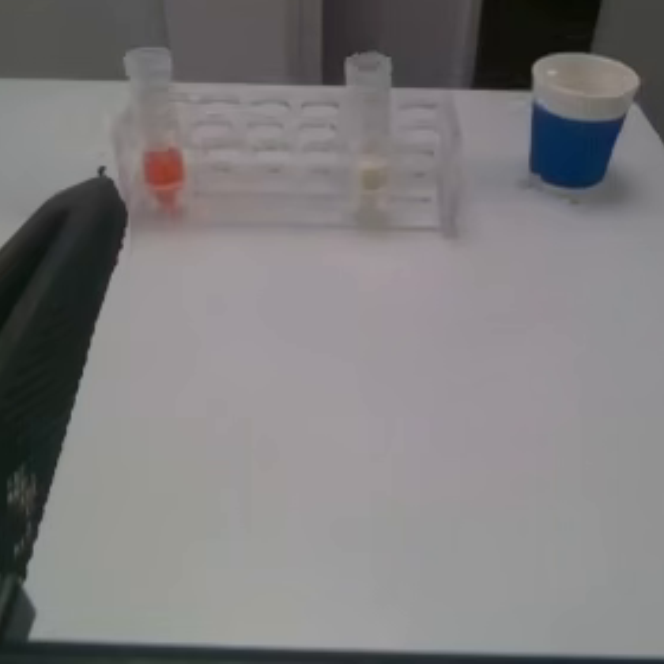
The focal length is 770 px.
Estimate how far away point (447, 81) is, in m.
1.351
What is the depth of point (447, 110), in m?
0.561
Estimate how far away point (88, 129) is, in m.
0.669
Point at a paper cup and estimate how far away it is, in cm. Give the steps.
Location: (586, 84)
Edges: (580, 189), (588, 54)
Size in pixels = √((588 - 580)² + (189 - 54)²) = 135 px
Real size ≈ 10.3 cm
Depth = focal length × real size / size in pixels = 770 × 10.3 / 135 = 58.7 cm
